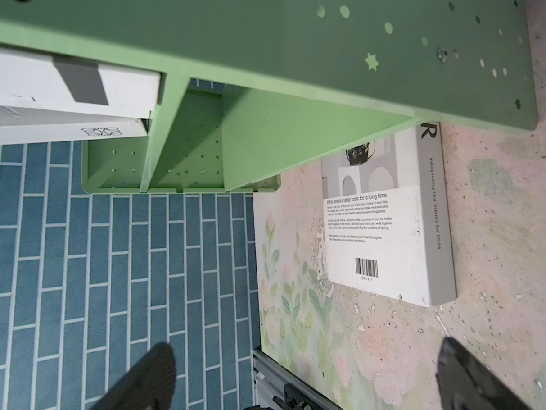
lateral offset of the white book near 384,181 from the gripper fingers? Reply in plain English. Close to 0.097 m right.
Does the TCP fall short of the white book near 384,181 after 0.16 m along its heading? Write 1 for yes and 0 for no. 1
